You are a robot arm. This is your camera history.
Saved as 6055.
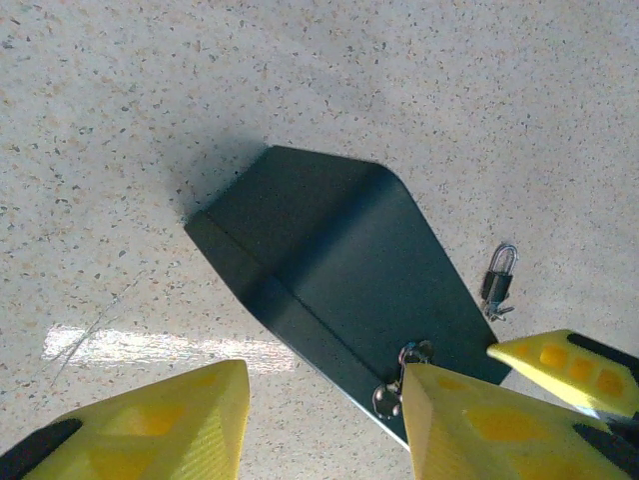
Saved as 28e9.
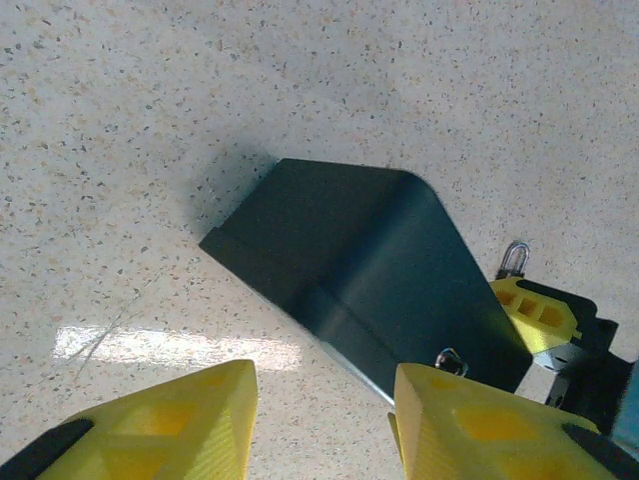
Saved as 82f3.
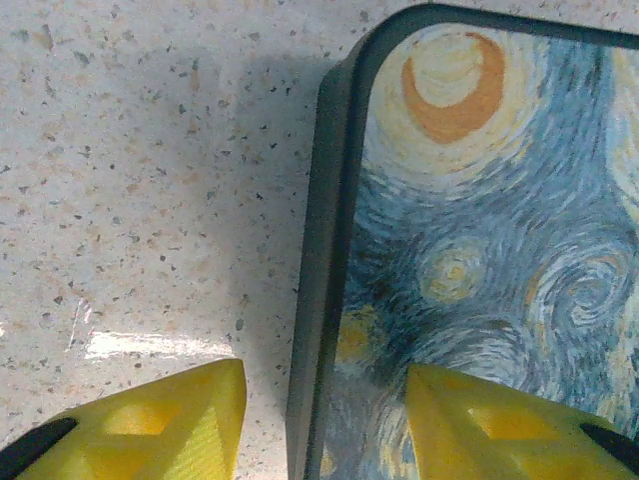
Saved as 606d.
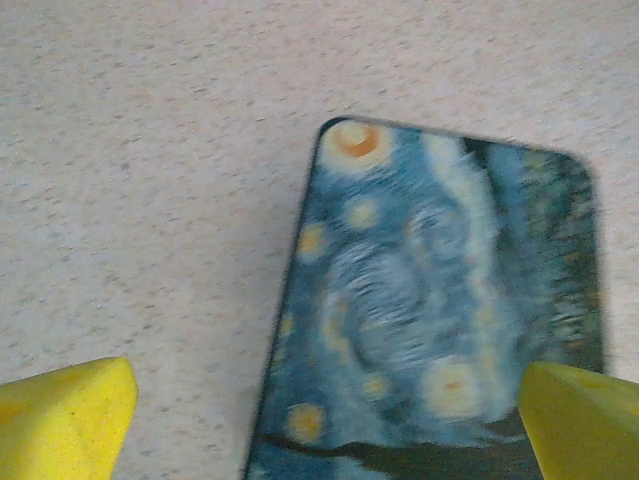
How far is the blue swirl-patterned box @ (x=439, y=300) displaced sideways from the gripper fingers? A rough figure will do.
right by 2 in
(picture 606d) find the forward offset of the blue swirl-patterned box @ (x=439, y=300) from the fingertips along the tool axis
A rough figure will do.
approx. 2 in
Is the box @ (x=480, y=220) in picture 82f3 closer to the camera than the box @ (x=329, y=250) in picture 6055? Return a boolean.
true
